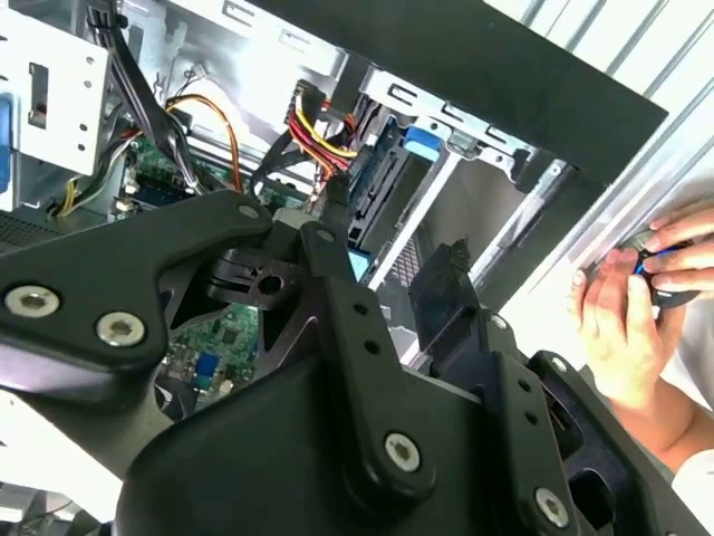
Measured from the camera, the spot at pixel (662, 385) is 22.1 in away.
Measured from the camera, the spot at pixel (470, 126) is 7.4 in away.
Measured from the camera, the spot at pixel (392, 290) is 11.8 in away.
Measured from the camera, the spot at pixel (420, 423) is 2.7 in away.
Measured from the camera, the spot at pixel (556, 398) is 4.2 in away.
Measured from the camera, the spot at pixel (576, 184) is 7.9 in away.
